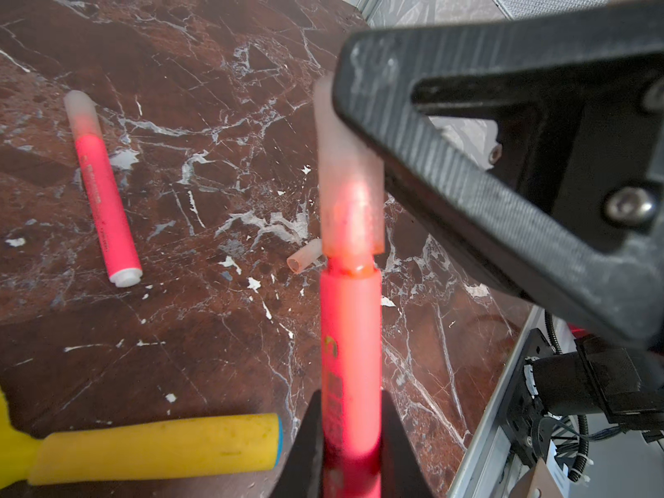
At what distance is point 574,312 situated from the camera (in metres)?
0.056

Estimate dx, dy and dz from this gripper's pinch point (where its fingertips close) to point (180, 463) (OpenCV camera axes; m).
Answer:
(-0.077, 0.043, 0.043)

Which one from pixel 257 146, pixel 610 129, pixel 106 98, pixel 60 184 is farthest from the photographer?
pixel 257 146

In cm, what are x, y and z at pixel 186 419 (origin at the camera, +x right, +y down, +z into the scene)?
(-7.4, 8.2, 15.0)

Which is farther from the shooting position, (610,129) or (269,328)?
(269,328)

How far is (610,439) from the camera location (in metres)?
0.396

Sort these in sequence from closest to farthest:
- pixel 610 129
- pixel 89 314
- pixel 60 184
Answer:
pixel 610 129
pixel 89 314
pixel 60 184

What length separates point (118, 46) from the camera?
0.834 ft

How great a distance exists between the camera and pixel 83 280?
0.172 meters

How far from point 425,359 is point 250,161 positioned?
253 millimetres

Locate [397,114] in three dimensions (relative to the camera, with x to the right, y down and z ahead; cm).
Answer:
(1.3, -2.4, 5.3)

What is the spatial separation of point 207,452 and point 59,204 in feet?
0.530

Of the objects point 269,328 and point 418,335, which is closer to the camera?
point 269,328

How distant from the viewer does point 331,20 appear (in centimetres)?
52.7

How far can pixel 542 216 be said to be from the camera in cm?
5.2

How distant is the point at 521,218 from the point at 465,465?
0.285m

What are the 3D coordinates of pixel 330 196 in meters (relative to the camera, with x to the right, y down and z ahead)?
(0.000, -0.011, 0.061)

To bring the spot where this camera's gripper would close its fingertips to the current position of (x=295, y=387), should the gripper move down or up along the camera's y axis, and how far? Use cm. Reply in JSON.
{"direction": "down", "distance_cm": 4.2}

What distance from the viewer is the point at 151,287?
0.613 ft

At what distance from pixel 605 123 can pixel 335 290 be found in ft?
0.231

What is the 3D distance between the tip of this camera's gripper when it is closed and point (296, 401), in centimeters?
12.1

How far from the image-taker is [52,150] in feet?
0.635

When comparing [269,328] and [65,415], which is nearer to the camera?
[65,415]

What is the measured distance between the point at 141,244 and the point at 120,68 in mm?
154

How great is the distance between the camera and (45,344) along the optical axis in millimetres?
153

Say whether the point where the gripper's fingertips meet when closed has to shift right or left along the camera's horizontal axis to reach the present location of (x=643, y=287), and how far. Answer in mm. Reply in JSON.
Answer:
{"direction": "right", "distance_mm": 54}

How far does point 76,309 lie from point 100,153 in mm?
94
